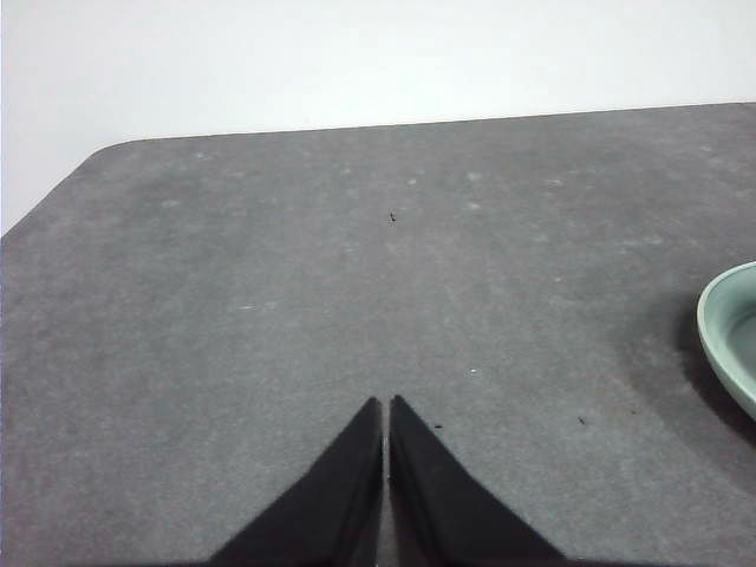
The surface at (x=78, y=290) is 0.0 inches above the tabletop.
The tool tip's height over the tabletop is 4.6 inches.
